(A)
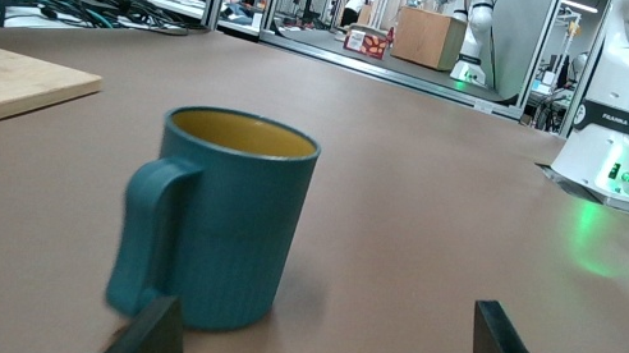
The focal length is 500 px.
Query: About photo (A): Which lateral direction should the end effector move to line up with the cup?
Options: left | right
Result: left
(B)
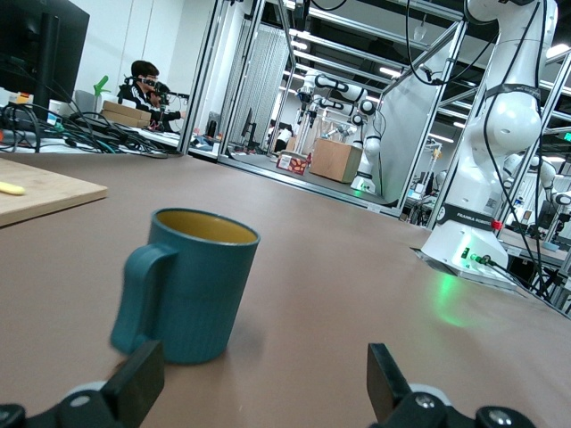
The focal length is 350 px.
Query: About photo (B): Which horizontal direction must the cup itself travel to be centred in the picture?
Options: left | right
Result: right
